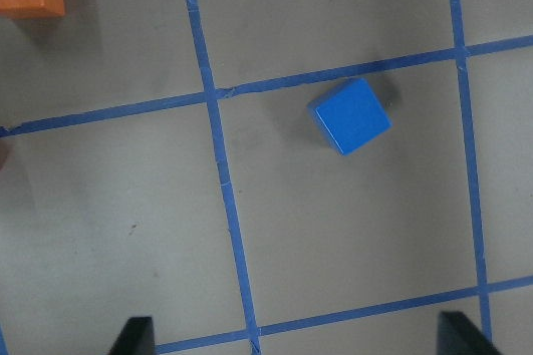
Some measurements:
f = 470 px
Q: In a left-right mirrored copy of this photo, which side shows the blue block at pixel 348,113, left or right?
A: left
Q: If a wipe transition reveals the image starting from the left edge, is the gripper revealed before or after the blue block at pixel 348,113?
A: before
